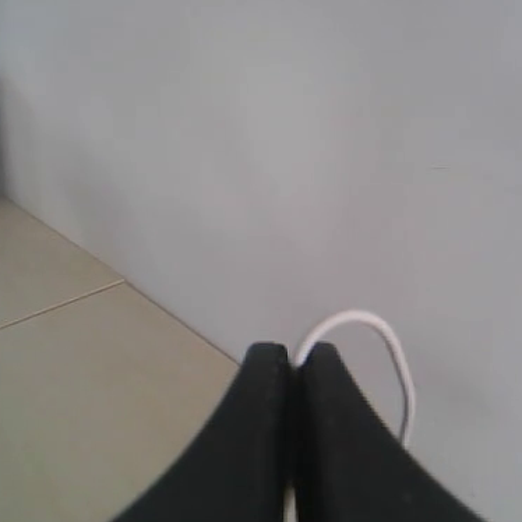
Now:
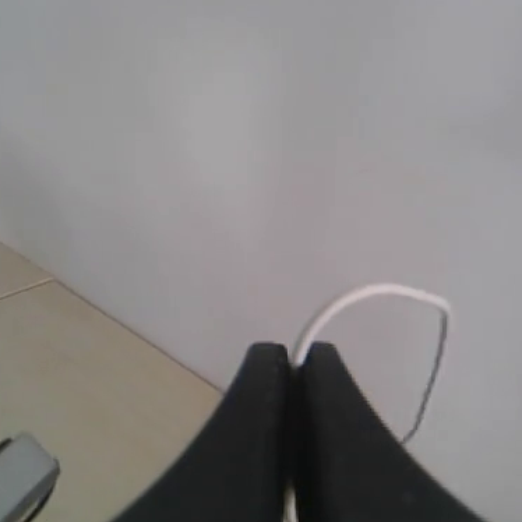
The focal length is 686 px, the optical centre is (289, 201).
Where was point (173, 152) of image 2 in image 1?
[240, 155]
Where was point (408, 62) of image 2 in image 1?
[495, 56]
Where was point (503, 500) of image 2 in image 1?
out of view
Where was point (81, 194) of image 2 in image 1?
[149, 197]
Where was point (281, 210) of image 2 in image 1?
[353, 216]
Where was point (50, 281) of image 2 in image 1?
[121, 283]
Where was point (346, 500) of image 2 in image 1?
on the gripper
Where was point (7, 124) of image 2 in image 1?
[77, 126]
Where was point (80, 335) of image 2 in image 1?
[149, 340]
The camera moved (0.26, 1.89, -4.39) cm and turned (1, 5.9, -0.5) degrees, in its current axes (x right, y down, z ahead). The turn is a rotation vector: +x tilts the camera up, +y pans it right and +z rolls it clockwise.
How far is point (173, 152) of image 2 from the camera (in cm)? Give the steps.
Same point in image 1: (240, 155)
Lens distortion: small
Corrected for the turn = (240, 155) rotated by (-1, -5.9, 0.5) degrees = (169, 166)
Shift in y = 166 - 152 = 14 px
Pixels from centre = 166 - 201 = -35 px
Depth = (focal length · move down - pixels from centre · move ahead) / shift = (686 · 1.89 - (-35) · (-4.39)) / 14 = (1296.54 - 153.65) / 14 = 1142.89 / 14 = 81.6 cm
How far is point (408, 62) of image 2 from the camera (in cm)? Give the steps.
Same point in image 1: (495, 56)
Lens distortion: small
Corrected for the turn = (495, 56) rotated by (-1, -5.9, 0.5) degrees = (421, 73)
Shift in x = 421 - 408 = 13 px
Pixels from centre = 421 - 289 = 132 px
Depth = (focal length · move right - pixels from centre · move ahead) / shift = (686 · 0.26 - 132 · (-4.39)) / 13 = (178.36 - (-579.48)) / 13 = 757.84 / 13 = 58.3 cm
